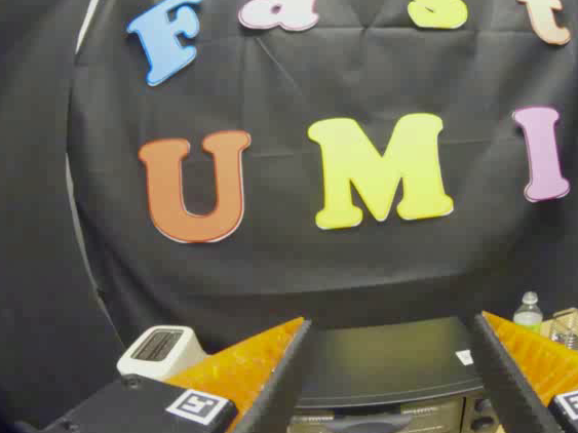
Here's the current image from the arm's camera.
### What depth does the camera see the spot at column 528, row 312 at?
19.0 inches.

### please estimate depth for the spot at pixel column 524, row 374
I'd estimate 3.0 inches.

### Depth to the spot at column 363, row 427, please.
13.0 inches from the camera.

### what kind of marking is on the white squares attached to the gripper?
black and white square tag pattern

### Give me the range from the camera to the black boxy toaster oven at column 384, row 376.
About 15.7 inches.

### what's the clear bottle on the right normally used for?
holding liquid

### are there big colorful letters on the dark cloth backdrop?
yes, there are several colorful letters on it.

